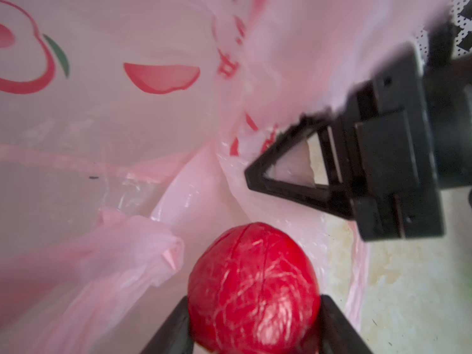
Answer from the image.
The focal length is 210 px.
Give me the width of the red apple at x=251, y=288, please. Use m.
0.047 m
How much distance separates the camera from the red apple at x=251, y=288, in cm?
7.4 cm
